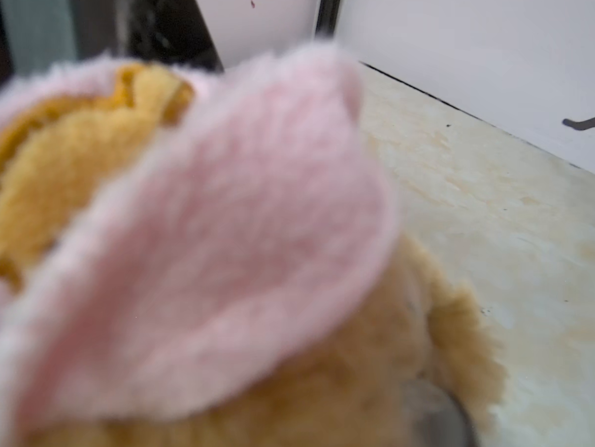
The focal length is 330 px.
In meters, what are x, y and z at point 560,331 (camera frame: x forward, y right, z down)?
(0.308, 0.195, 0.079)

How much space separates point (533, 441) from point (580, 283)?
16.5 cm

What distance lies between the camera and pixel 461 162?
1.563 ft

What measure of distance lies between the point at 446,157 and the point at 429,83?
0.777 ft

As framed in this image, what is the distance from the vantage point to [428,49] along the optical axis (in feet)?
2.114

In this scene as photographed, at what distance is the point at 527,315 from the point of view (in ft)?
1.029

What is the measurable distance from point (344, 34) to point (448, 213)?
0.523 meters

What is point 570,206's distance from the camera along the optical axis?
1.434 ft

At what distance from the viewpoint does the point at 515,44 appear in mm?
559

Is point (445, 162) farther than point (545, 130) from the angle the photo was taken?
No

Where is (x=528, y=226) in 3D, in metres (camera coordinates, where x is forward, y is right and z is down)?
(0.400, 0.224, 0.004)

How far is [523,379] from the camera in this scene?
10.66 inches

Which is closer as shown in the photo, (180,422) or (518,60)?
(180,422)

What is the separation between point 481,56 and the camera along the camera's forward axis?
1.940 feet

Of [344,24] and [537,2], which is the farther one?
[344,24]

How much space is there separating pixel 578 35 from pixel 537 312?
1.235 ft

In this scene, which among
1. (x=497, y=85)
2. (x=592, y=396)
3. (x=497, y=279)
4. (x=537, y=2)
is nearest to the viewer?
(x=592, y=396)

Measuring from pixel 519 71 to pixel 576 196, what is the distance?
0.206 m

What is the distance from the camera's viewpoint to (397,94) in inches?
24.08

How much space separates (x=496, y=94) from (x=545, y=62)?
0.061 m

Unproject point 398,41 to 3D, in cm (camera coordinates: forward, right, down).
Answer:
(68.1, 17.3, -31.3)

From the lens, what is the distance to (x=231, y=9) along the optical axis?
0.629 metres

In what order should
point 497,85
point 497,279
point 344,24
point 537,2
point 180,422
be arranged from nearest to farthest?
point 180,422, point 497,279, point 537,2, point 497,85, point 344,24
